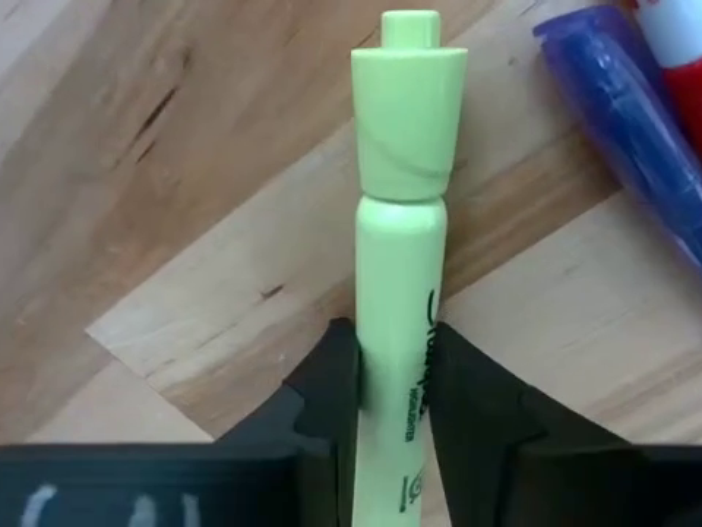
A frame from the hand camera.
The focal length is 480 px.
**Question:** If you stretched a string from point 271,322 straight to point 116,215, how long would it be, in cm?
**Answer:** ~3.7cm

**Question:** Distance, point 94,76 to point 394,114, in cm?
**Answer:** ~5.0cm

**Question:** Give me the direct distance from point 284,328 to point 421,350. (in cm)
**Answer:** ~3.1cm

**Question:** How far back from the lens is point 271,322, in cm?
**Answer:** ~10.1cm

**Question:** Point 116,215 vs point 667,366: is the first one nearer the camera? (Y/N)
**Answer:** Y

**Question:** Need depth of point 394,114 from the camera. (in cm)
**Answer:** ~7.1cm

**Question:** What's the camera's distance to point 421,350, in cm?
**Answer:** ~8.8cm

